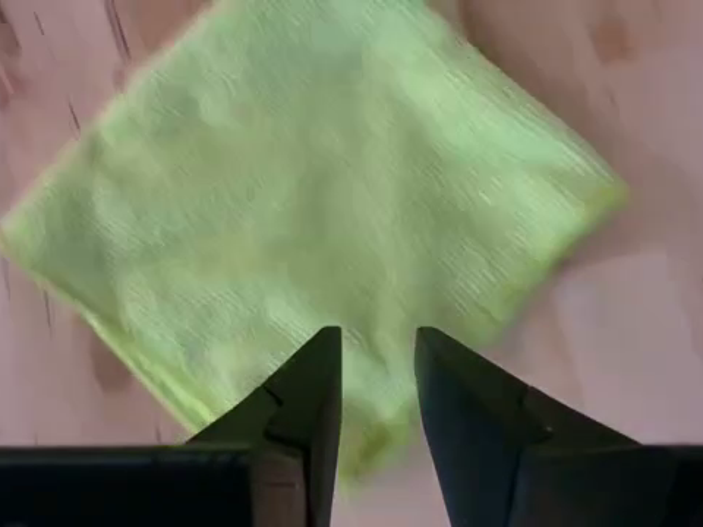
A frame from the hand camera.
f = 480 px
distance from camera to the spot at (457,167) = 16.6 cm
the spot at (631,265) observed depth = 17.0 cm
the spot at (65,404) depth (from camera) = 16.3 cm
